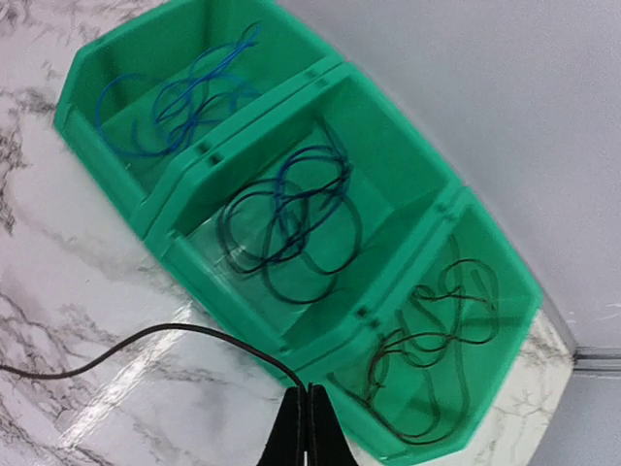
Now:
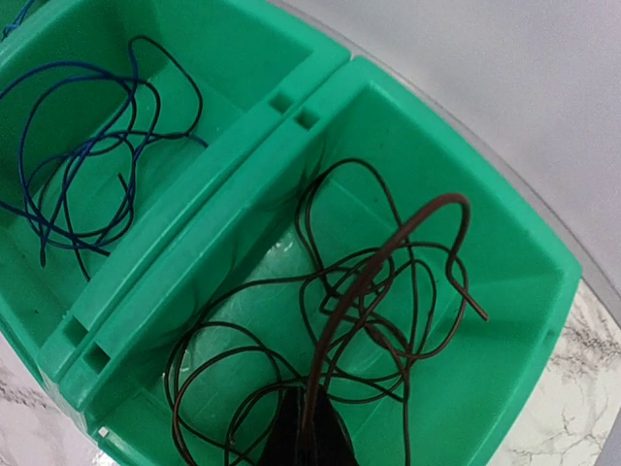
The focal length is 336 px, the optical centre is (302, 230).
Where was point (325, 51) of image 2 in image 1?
[456, 180]
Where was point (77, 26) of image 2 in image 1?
[307, 107]
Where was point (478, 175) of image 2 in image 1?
[507, 248]
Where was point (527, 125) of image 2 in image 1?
[520, 208]
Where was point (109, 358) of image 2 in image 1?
[379, 323]
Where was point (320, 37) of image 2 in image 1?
[453, 170]
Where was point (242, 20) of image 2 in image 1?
[414, 145]
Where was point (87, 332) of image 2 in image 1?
[370, 311]
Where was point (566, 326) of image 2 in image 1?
[527, 333]
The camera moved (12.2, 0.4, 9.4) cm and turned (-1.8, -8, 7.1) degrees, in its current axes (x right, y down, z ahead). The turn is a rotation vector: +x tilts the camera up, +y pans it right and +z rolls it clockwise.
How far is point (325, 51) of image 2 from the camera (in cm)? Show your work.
In image 1: (456, 180)
Lens distortion: too large to triangulate
Depth ≈ 10.2 cm
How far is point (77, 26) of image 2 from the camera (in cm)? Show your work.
In image 1: (307, 107)
Lens distortion: too large to triangulate
Depth ≈ 10.6 cm
